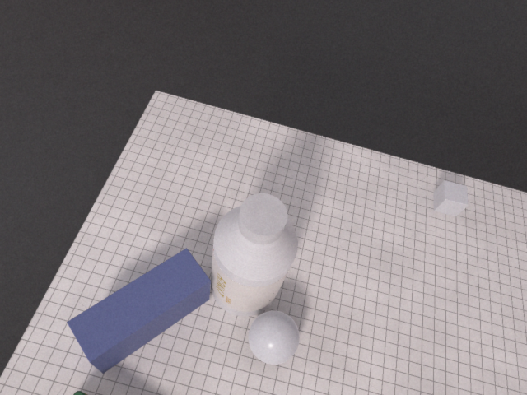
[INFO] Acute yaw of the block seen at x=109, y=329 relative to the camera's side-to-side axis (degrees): 38 deg
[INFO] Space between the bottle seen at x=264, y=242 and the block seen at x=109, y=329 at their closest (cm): 0.4 cm
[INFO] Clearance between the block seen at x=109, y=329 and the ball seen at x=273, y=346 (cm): 4.2 cm
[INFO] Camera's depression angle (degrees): 58 deg
